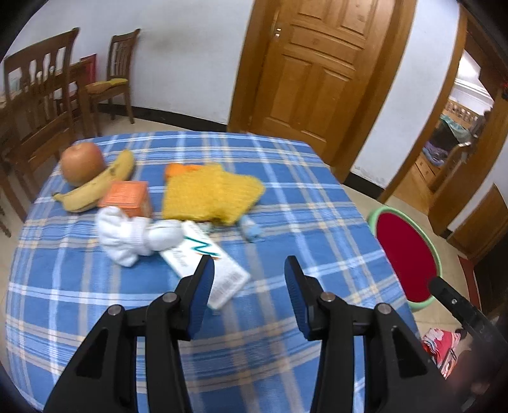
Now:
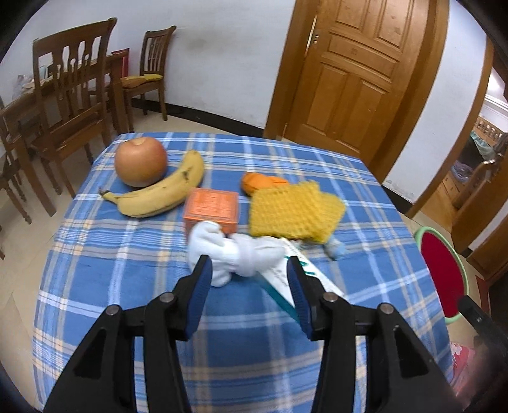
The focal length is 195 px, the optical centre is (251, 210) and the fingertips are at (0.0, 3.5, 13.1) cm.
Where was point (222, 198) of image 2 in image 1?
[131, 187]
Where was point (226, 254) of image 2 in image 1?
[121, 233]
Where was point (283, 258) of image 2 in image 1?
[183, 238]
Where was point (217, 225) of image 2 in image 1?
[117, 209]
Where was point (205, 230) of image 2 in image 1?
[104, 213]
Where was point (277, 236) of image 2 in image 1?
[183, 219]
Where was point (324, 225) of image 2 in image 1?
[227, 205]
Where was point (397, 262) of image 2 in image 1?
[337, 244]
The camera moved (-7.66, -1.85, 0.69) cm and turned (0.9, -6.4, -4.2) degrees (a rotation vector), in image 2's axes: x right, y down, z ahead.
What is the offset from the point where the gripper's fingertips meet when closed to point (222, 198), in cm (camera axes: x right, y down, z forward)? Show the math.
Match in image 1: (131, 187)
Lens distortion: too large to triangulate
Depth ~ 18.7 cm
Right of the camera = (x - centre x) * depth / focal length = (222 - 251) * 18.7 / 195 = -2.8 cm
Down from the camera = (y - centre y) * depth / focal length = (198 - 210) * 18.7 / 195 = -1.2 cm
Offset = (right, down, depth) - fingertips = (-2.8, -1.2, 18.7) - (0.0, 3.5, 13.1) = (-2.8, -4.7, 5.6) cm
If I closed now, would that point be between the fingertips? no
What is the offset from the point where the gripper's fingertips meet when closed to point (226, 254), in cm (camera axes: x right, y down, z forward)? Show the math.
Match in image 1: (121, 233)
Lens distortion: too large to triangulate
Depth ~ 14.0 cm
Right of the camera = (x - centre x) * depth / focal length = (226 - 251) * 14.0 / 195 = -1.8 cm
Down from the camera = (y - centre y) * depth / focal length = (254 - 210) * 14.0 / 195 = 3.2 cm
Offset = (right, down, depth) - fingertips = (-1.8, 3.2, 14.0) - (0.0, 3.5, 13.1) = (-1.8, -0.3, 0.9) cm
If I closed now, would that point be between the fingertips? maybe
